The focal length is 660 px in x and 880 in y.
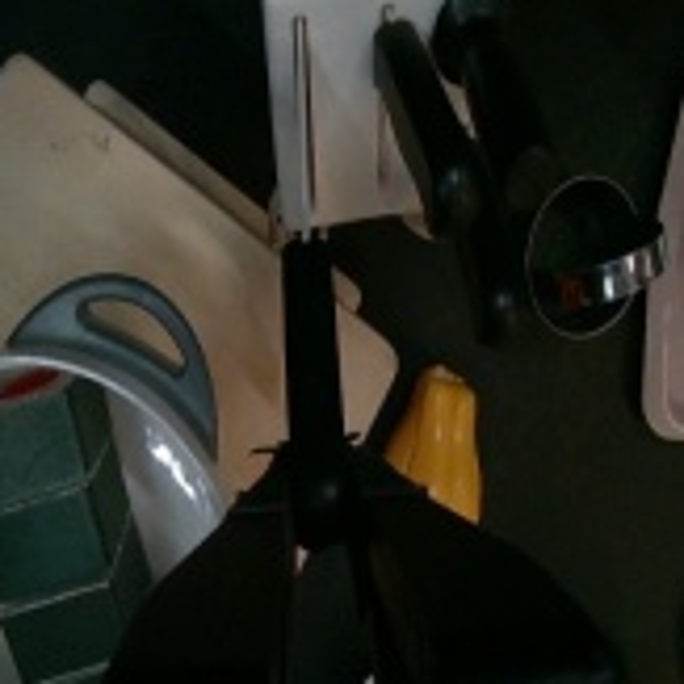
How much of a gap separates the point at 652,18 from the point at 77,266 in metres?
0.275

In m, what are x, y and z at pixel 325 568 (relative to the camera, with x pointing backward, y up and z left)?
(-0.356, -0.093, 0.009)

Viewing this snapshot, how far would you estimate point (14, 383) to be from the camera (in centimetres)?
18.4

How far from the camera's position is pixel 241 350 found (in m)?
0.222

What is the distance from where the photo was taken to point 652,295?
339mm

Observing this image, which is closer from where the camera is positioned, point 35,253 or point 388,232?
point 35,253

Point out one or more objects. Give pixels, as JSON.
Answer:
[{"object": "cleaver", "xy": [417, 102]}]

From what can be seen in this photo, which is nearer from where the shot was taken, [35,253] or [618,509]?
[35,253]

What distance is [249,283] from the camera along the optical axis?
0.717 ft

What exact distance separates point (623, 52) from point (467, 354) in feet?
0.426

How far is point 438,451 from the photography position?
30.9 centimetres

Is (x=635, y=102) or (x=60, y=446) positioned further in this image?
(x=635, y=102)

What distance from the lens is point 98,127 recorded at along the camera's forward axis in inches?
8.17

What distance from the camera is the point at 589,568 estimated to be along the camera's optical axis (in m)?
0.370

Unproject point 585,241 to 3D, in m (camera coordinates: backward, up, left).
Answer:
(-0.329, 0.037, -0.118)

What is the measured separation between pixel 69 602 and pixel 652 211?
29.9 cm

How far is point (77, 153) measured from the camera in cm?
20.8

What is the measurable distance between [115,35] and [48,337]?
0.568 ft
